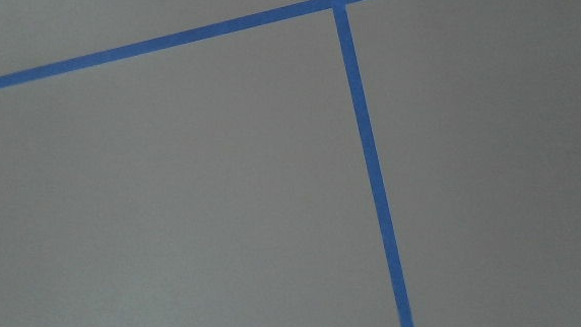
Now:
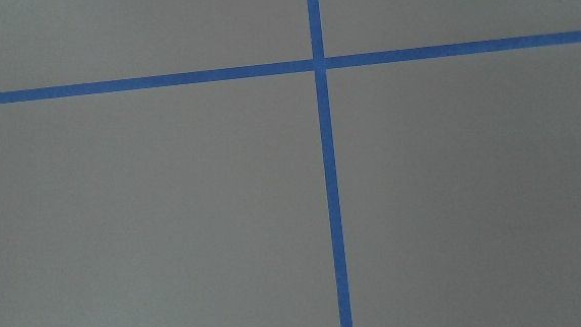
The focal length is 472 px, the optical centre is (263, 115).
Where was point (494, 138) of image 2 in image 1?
[541, 57]
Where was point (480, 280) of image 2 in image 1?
[540, 214]
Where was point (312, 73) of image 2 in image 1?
[330, 11]
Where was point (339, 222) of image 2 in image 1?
[379, 170]
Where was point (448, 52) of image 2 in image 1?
out of view
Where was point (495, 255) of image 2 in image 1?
[554, 185]
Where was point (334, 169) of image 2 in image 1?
[367, 113]
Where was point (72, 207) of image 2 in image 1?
[93, 188]
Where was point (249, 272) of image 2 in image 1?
[288, 234]
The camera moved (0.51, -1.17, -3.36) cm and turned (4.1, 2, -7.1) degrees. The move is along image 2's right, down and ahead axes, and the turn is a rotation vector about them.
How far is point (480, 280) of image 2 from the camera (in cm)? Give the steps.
In image 1: (540, 214)
Lens distortion: small
Corrected for the turn = (540, 214) rotated by (-4.1, -2, 7.1) degrees = (507, 280)
Disparity in x = 507 - 480 = 27 px
Pixels from centre = 507 - 263 = 244 px
Depth = (focal length × move right - pixels from centre × move ahead) / disparity = (472 × 0.51 - 244 × (-3.36)) / 27 = (240.72 - (-819.84)) / 27 = 1060.56 / 27 = 39.3 cm
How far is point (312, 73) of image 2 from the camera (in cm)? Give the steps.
In image 1: (330, 11)
Lens distortion: small
Corrected for the turn = (330, 11) rotated by (-4.1, -2, 7.1) degrees = (323, 54)
Disparity in y = 54 - 73 = -19 px
Pixels from centre = 54 - 115 = -61 px
Depth = (focal length × move down - pixels from centre × move ahead) / disparity = (472 × (-1.17) - (-61) × (-3.36)) / (-19) = (-552.24 - 204.96) / (-19) = -757.2 / (-19) = 39.9 cm
